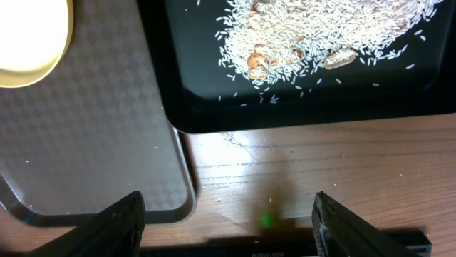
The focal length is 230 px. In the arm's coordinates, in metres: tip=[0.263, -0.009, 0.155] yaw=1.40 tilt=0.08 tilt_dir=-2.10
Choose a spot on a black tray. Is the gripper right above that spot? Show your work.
Black tray: at (414, 93)
Where the gripper would land: (239, 99)
Error right in the picture ≈ 0.172 m
Error up in the picture ≈ 0.014 m
Picture right, in the arm's axes = (cos(yaw), sin(yaw)) = (cos(1.40), sin(1.40)) = (0.170, 0.985)
Picture up, in the arm's axes = (-sin(yaw), cos(yaw)) = (-0.985, 0.170)
Move = error right × picture right + error up × picture up = 0.172 × (0.170, 0.985) + 0.014 × (-0.985, 0.170) = (0.015, 0.172) m
Target = tip + move = (0.263, -0.009) + (0.015, 0.172) = (0.278, 0.163) m
Length of the move = √(0.015² + 0.172²) = 0.173 m
Lined up (within 0.02 m)? 0.173 ≥ 0.02, so no
